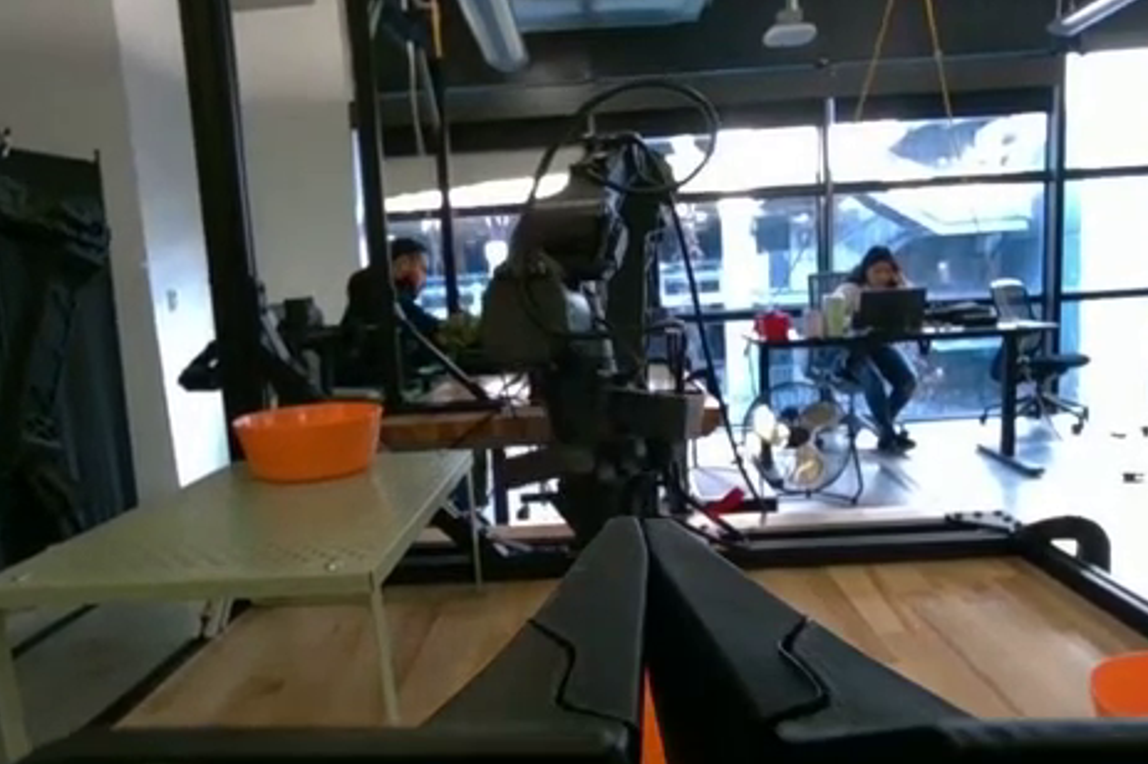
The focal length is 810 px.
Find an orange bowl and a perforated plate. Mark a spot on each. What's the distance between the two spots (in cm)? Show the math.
Orange bowl: pixel (306, 442), depth ≈ 63.2 cm
Perforated plate: pixel (246, 539), depth ≈ 47.5 cm
Offset in the image plane ≈ 5.7 cm
Depth offset = 63.2 − 47.5 = 15.7 cm
Total distance = √(offset in the image plane² + depth offset²) = √(5.7² + 15.7²) = 16.7 cm
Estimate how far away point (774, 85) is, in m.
4.25
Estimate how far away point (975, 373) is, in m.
4.34
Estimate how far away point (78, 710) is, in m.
2.28
